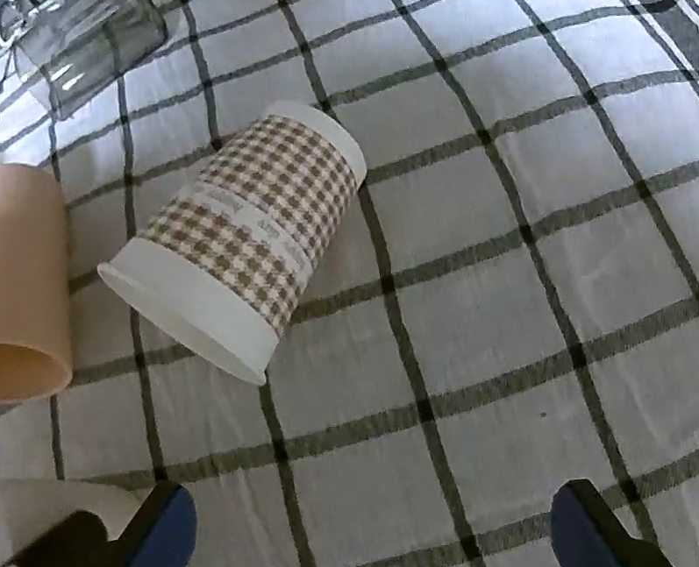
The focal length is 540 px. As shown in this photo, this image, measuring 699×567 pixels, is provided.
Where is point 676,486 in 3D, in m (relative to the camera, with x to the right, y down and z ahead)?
(0.115, 0.069, 0.154)

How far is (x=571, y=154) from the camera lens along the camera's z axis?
215 millimetres

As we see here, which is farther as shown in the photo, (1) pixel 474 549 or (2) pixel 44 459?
(2) pixel 44 459

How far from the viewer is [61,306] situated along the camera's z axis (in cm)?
22.5

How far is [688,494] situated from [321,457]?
0.137 m

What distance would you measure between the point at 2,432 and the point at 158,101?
0.207 metres

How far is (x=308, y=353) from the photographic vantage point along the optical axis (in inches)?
8.25

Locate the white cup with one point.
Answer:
[13,517]

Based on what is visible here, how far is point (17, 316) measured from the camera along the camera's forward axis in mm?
194

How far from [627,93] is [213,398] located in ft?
0.760

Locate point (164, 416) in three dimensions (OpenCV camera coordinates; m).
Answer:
(-0.079, 0.055, 0.215)

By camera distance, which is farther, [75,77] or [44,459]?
[75,77]

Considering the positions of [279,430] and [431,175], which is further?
[431,175]

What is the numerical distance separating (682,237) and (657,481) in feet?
0.320

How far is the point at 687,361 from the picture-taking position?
0.558 ft

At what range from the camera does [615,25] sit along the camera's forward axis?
23.8cm

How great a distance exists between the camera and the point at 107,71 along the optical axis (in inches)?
12.33

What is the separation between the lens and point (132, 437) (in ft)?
0.705
